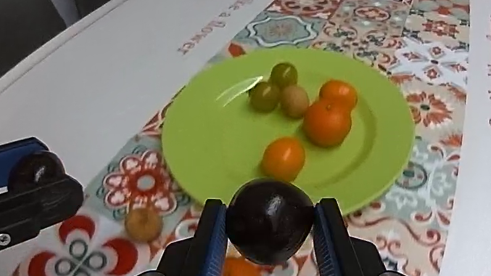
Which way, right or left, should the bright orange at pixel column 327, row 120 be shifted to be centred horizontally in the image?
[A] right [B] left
[B] left
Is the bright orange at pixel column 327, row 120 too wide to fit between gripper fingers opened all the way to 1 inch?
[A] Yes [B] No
[A] Yes
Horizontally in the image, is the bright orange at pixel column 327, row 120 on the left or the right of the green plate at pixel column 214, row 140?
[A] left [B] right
[B] right
